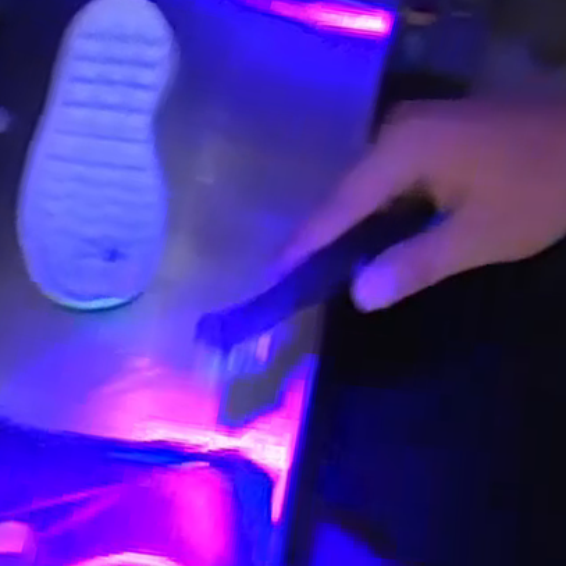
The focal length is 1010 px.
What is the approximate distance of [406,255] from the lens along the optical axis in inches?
17.01

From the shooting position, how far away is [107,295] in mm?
547

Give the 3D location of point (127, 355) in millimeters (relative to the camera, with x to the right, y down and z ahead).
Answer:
(-99, 44, 648)

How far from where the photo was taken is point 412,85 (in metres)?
0.72

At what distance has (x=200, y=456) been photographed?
361mm

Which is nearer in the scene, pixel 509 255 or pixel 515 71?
pixel 509 255

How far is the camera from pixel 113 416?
0.64m

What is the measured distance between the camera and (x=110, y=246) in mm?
567

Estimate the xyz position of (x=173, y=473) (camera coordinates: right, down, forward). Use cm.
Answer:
(-3.8, 6.4, 35.7)

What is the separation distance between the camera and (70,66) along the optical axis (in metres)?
0.61

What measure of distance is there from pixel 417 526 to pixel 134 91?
0.35 metres

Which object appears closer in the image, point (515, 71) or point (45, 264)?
point (45, 264)

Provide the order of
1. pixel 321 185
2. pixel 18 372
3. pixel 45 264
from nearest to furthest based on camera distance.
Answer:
pixel 45 264 → pixel 18 372 → pixel 321 185

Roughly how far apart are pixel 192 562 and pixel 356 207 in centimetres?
15.8

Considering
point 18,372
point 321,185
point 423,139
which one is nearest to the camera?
point 423,139

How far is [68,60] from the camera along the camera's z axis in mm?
609

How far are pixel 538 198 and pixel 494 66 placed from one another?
32.9cm

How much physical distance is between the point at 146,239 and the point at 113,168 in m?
0.05

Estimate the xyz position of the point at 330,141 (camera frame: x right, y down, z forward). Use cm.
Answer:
(5.9, -18.1, 126.6)

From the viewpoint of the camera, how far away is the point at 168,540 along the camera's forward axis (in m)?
0.35

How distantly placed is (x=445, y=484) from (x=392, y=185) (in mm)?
355
